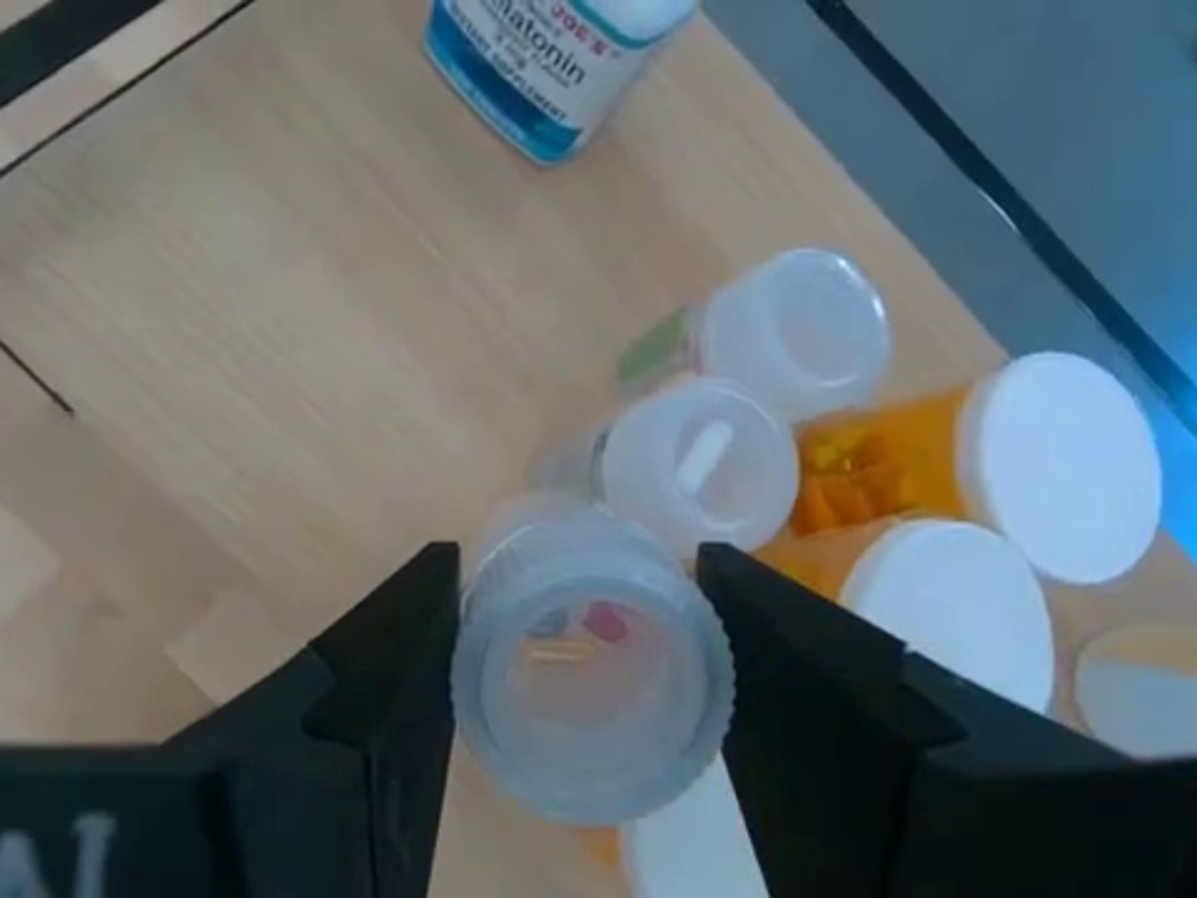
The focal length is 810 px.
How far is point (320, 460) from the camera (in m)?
0.182
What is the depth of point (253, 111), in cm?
19.0
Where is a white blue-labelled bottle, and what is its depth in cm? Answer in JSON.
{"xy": [542, 61], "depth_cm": 17.5}
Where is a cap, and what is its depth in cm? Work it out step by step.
Location: (1058, 460)
Opposite edges: (979, 388), (1151, 540)
Size in pixels = sqrt((1151 - 979)^2 + (540 - 388)^2) = 230 px
Actual size ≈ 4.6 cm
Distance from the camera = focal length * actual size / size in pixels = 810 * 4.6 / 230 = 16.2 cm
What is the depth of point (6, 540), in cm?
29.2
